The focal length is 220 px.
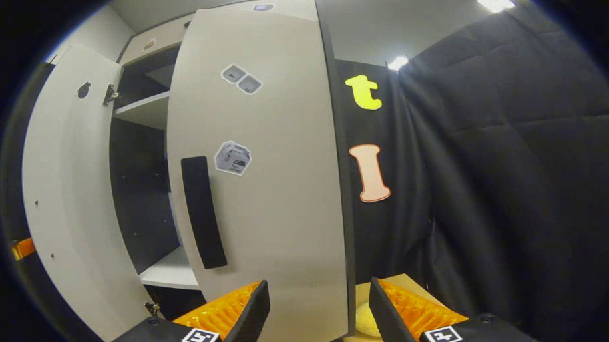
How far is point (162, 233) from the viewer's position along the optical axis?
485 millimetres

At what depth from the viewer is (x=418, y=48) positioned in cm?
94.7

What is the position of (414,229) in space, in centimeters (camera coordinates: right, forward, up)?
(55.1, 91.5, -31.9)

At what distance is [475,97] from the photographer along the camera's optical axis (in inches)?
23.74

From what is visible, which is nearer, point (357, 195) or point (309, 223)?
point (309, 223)

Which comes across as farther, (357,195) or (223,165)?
(357,195)

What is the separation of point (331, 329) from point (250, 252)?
0.875 feet

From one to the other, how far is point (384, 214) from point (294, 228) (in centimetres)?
75.4

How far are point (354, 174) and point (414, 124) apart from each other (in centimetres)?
49.2

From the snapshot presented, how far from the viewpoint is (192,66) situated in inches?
10.54

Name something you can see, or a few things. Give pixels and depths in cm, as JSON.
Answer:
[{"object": "black handle", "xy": [203, 211], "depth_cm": 24.6}]

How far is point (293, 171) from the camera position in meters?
0.311

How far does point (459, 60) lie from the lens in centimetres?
62.9

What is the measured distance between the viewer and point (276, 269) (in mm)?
298

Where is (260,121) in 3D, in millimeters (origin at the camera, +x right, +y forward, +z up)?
(-64, 299, 83)

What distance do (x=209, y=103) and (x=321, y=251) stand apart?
315mm

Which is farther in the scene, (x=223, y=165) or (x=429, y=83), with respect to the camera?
(x=429, y=83)

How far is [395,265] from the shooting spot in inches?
35.32
